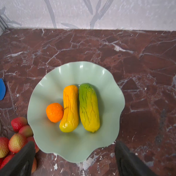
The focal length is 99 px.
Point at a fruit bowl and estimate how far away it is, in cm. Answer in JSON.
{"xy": [46, 85], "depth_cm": 28.8}
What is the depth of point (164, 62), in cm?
29.8
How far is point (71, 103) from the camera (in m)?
0.249
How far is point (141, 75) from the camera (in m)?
0.293
